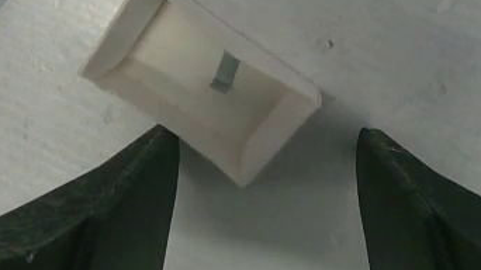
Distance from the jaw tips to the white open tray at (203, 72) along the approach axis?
~0.011 m
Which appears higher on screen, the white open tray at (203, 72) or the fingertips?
the white open tray at (203, 72)
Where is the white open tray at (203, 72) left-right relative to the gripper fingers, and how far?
left: 0.016 m
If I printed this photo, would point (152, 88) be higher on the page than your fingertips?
yes
